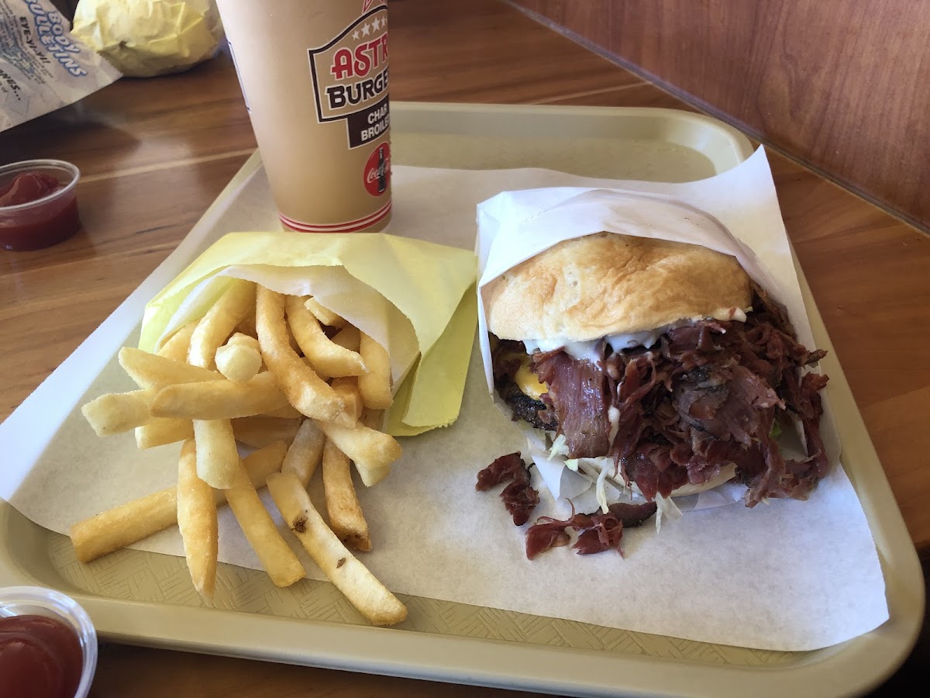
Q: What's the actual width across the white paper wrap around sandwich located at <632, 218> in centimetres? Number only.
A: 12.3
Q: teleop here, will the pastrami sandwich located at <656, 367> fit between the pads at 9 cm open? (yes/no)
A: No.
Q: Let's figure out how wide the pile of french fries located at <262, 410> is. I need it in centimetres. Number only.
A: 14.1
